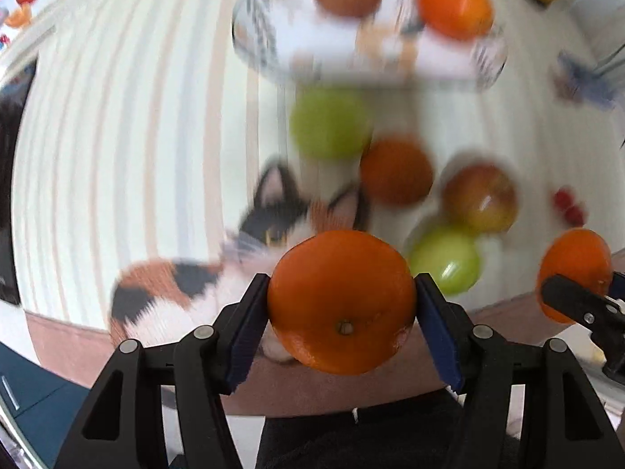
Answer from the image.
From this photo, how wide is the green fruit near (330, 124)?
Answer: 2.2 in
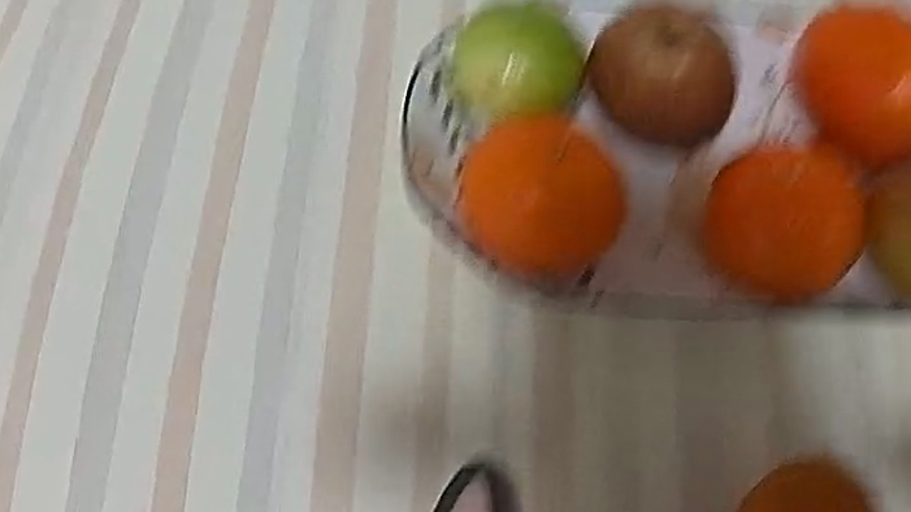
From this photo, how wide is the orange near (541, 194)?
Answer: 2.4 in
